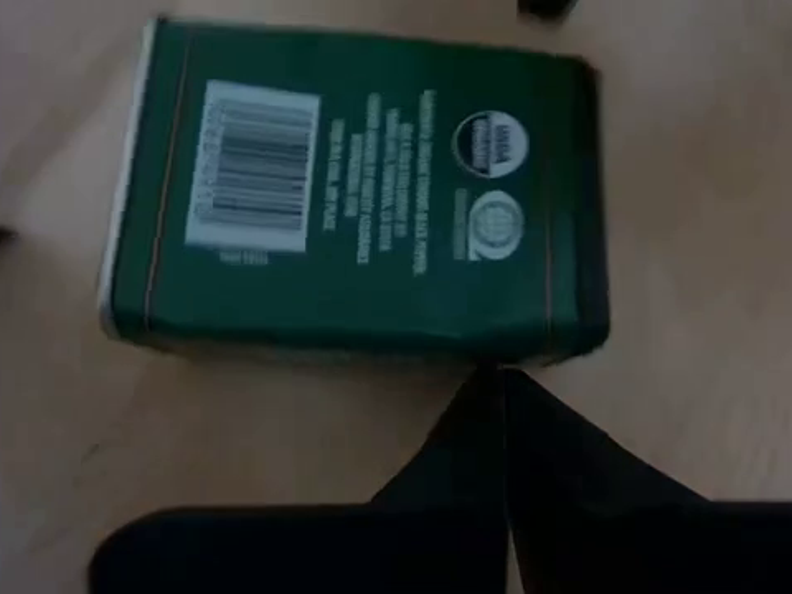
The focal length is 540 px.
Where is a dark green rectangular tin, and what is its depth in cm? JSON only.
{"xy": [357, 212], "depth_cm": 9.1}
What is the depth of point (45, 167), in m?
0.118
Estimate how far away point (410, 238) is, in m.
0.091
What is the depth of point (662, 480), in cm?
6.3
